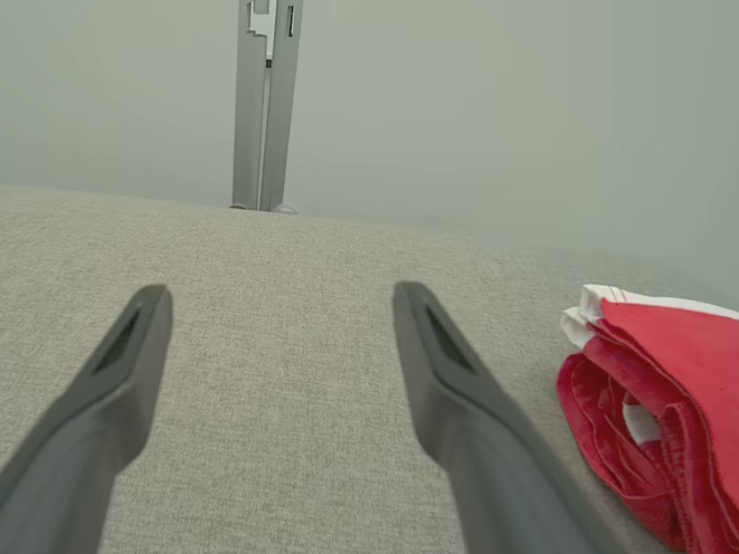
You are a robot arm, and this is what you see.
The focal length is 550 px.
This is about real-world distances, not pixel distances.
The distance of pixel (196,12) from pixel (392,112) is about 27.6 cm.
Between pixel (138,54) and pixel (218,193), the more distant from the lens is pixel (218,193).
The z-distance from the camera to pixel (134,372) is 7.8 cm.
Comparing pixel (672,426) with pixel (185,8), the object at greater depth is pixel (185,8).
